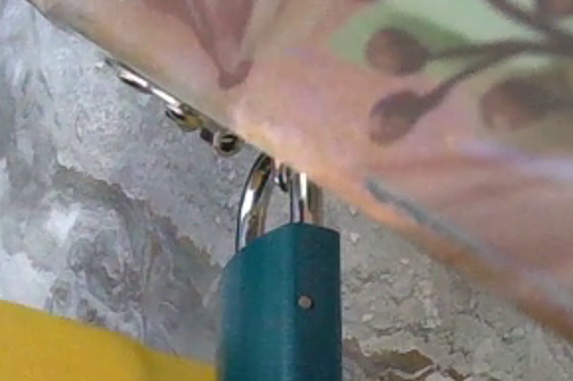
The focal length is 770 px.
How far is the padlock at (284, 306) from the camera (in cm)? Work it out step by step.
True size: about 1.5 cm
Opposite edges: (222, 306), (340, 306)
Size in pixels = 340 - 222 = 118 px
Depth = focal length * true size / size in pixels = 770 * 1.5 / 118 = 9.8 cm
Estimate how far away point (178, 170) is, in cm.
24.9
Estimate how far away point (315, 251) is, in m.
0.093
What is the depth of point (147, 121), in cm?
27.4
